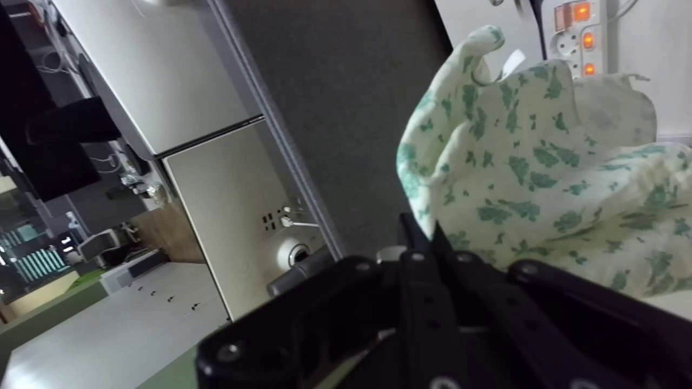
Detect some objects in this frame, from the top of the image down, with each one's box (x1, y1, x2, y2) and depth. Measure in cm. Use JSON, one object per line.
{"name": "white power strip", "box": [542, 0, 608, 78], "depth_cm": 57.2}
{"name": "gray partition panel", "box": [208, 0, 451, 258], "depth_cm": 62.0}
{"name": "white desk", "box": [54, 0, 259, 156], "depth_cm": 76.2}
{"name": "black monitor", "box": [0, 9, 101, 201], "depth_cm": 262.9}

